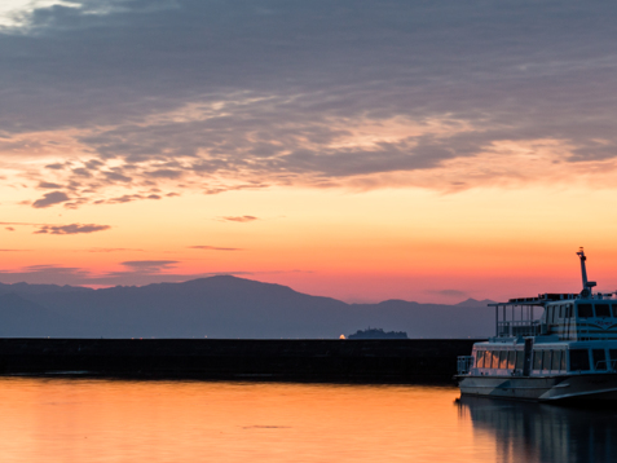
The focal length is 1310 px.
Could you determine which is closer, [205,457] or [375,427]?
[205,457]

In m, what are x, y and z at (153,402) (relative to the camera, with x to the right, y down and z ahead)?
(-8.35, 9.24, 70.09)

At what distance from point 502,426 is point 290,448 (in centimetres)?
1306

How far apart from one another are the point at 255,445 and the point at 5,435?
1089 centimetres

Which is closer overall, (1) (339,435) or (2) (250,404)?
(1) (339,435)

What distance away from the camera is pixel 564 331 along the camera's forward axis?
64288 mm

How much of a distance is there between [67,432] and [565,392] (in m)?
24.3

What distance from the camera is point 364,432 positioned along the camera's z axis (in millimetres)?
50893

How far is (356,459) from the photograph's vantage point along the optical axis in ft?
131

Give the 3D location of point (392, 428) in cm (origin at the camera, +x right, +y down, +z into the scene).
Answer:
(344, 807, 5320)

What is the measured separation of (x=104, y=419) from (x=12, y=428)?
545cm

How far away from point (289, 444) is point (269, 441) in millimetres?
1175

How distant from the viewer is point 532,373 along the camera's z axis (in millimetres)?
66870

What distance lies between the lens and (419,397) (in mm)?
77576

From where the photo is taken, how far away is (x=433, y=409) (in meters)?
66.2

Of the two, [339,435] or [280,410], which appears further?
[280,410]

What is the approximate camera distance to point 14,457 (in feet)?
135

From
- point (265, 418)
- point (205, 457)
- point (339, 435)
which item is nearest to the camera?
point (205, 457)

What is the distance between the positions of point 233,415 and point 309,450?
17634 millimetres

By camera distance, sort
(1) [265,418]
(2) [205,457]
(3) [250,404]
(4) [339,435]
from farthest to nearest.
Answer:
(3) [250,404]
(1) [265,418]
(4) [339,435]
(2) [205,457]

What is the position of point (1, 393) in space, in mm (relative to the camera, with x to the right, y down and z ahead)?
(-18687, 9913, 79402)

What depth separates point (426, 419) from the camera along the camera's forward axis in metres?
58.4

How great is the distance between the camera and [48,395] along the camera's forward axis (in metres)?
77.9
